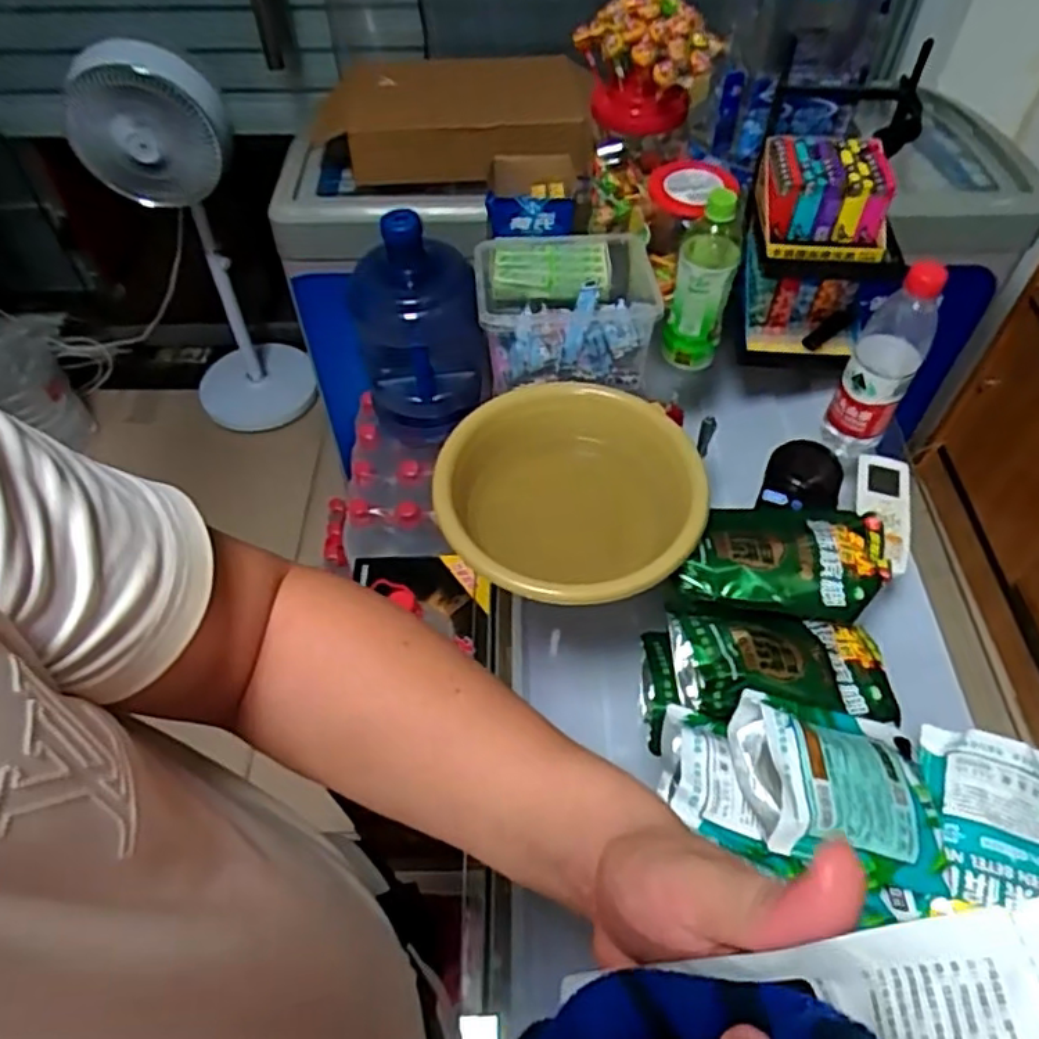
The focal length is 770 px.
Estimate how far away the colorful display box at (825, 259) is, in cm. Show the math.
Opposite edges: (821, 137), (821, 357)
True size: about 26.2 cm
Size in pixels = 357 - 137 = 220 px
Distance = focal length * true size / size in pixels = 770 * 26.2 / 220 = 91.7 cm
